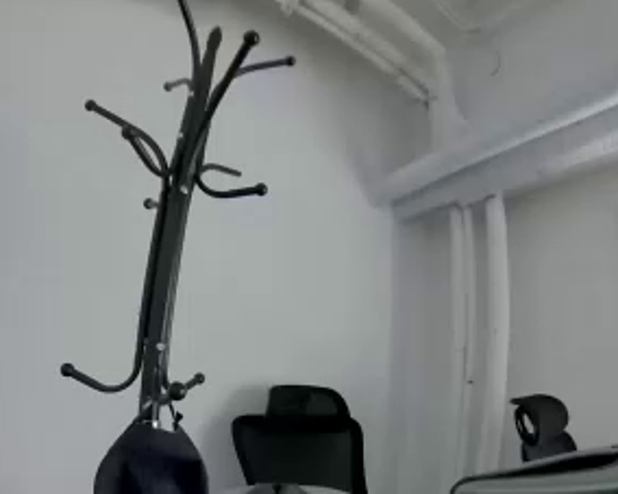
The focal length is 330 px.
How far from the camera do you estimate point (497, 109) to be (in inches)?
64.54

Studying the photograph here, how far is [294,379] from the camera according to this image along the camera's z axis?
4.072ft

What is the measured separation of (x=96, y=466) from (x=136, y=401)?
0.25 metres

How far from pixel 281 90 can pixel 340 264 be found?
0.91 metres

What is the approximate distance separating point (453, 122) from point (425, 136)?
1.617 feet

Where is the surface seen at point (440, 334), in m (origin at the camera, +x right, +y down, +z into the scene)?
(0.677, 0.420, 1.587)

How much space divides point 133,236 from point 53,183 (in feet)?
1.09

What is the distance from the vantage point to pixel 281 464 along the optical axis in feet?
3.07

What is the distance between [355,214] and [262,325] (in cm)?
78.0

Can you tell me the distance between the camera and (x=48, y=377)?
75.6cm

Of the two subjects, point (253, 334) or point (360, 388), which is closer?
point (253, 334)

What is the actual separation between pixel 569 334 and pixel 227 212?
151.0cm

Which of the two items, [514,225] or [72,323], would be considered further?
[514,225]

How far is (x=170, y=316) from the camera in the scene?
0.44 meters

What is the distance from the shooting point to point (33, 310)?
0.79 metres

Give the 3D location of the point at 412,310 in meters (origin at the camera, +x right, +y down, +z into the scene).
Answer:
(0.569, 0.329, 1.749)

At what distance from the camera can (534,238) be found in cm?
144.8

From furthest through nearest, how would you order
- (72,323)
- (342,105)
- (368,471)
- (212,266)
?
(342,105) → (368,471) → (212,266) → (72,323)

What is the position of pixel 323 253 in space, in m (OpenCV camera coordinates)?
(0.064, 0.028, 1.502)

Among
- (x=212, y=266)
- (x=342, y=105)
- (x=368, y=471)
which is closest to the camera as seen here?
(x=212, y=266)

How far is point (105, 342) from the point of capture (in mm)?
888

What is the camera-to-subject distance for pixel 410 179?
167.7 cm

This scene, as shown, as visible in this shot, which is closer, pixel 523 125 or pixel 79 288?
pixel 79 288
